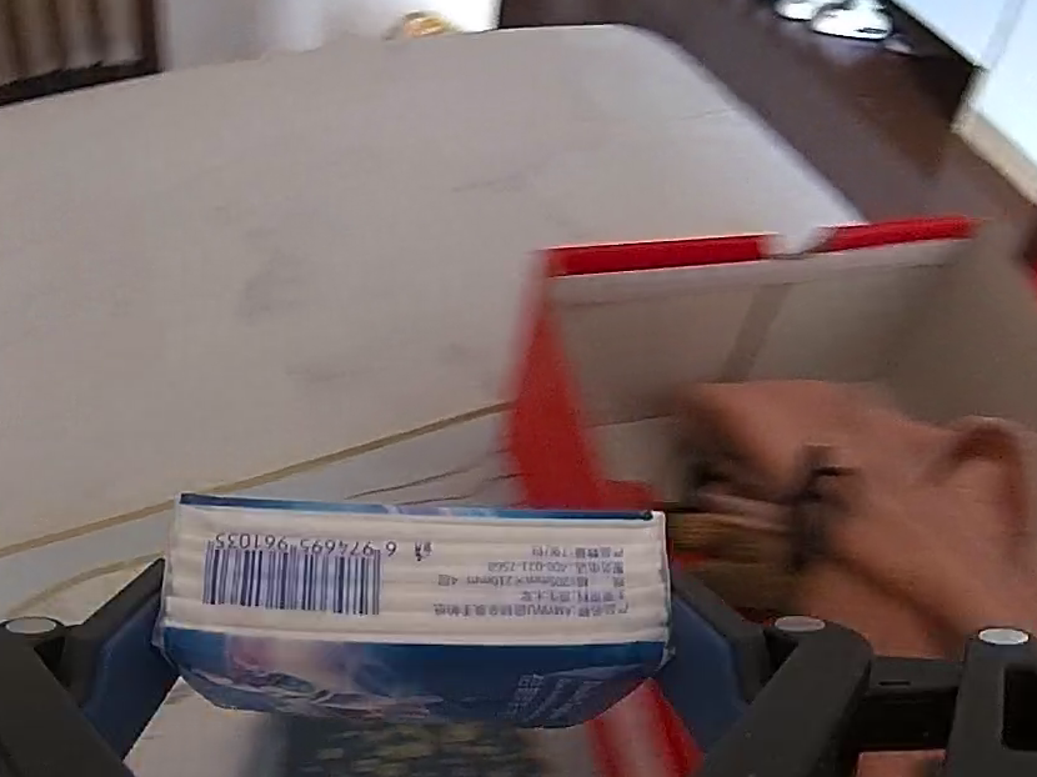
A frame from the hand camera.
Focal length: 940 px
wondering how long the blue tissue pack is 66 millimetres.
